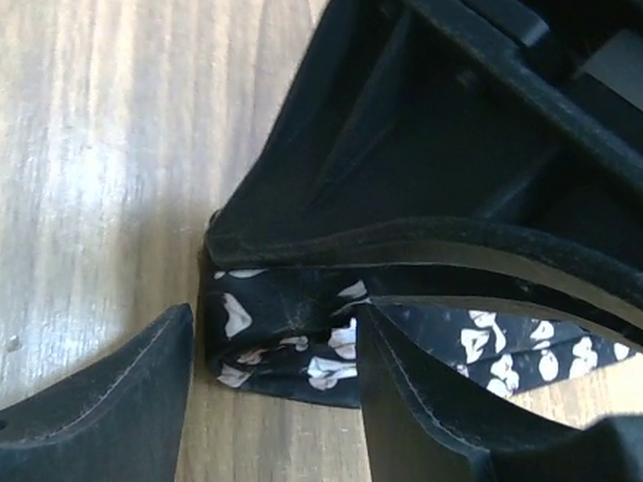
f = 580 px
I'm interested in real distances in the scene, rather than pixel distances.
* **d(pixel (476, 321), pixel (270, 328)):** 94 mm
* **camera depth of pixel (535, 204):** 84 mm
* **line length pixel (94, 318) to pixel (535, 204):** 107 mm
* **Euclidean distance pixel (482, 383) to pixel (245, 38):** 144 mm
